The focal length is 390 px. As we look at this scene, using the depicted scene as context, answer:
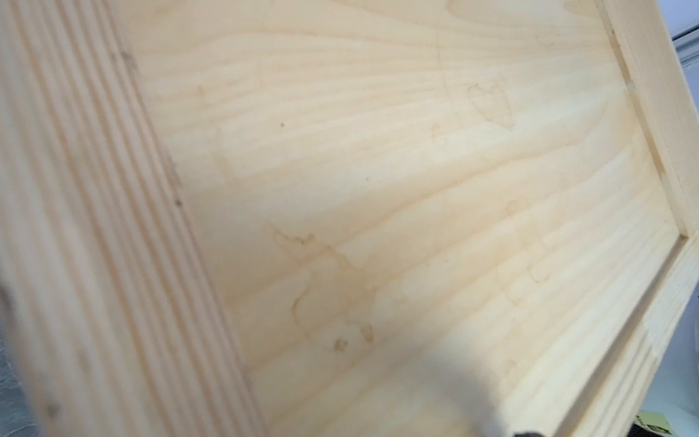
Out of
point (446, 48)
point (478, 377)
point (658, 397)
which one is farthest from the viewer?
point (658, 397)

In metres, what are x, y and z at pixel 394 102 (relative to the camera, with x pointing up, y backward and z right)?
(0.028, -0.104, 0.011)

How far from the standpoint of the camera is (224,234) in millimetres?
68

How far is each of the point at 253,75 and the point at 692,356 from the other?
558mm

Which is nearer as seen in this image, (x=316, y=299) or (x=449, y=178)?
(x=316, y=299)

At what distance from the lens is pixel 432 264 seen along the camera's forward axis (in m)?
0.100

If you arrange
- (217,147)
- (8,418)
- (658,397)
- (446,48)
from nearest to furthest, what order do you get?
(217,147), (446,48), (8,418), (658,397)

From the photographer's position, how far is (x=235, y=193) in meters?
0.071

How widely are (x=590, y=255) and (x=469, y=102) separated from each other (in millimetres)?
76

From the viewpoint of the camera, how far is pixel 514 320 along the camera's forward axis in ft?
0.379

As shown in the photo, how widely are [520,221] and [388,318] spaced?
6.4 cm

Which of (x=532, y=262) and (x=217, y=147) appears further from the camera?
(x=532, y=262)

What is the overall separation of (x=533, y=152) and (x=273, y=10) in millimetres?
103

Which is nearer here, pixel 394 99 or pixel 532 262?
pixel 394 99

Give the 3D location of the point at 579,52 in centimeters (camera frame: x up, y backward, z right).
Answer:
(7.2, -19.6, 10.6)

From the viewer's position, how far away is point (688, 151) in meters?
0.235

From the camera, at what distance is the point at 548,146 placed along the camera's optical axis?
153 mm

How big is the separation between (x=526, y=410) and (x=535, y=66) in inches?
4.67

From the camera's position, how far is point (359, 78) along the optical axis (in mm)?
98

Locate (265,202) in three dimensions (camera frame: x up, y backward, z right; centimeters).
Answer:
(0.3, -7.4, -1.7)

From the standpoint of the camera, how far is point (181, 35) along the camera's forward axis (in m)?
0.070

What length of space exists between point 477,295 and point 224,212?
0.072m

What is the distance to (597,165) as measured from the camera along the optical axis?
17.9cm
